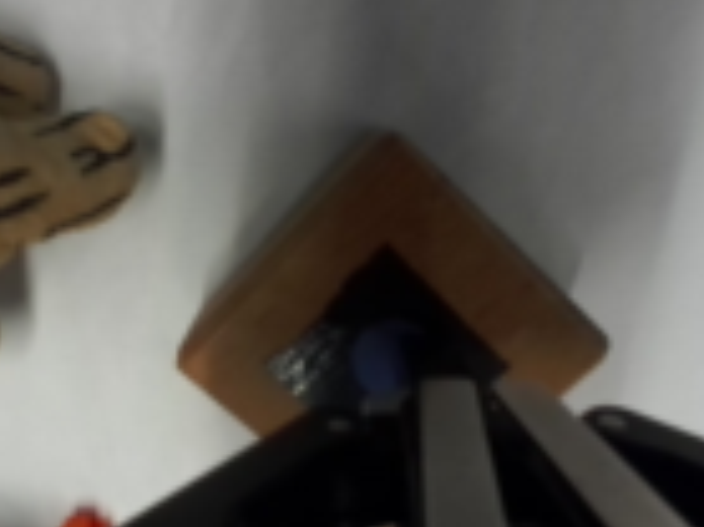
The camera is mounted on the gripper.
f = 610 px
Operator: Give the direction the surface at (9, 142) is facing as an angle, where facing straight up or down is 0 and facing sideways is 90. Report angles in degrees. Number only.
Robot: 59
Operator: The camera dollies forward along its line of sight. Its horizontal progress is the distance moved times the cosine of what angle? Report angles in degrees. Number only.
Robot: 77
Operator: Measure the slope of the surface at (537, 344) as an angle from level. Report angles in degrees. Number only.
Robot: 3
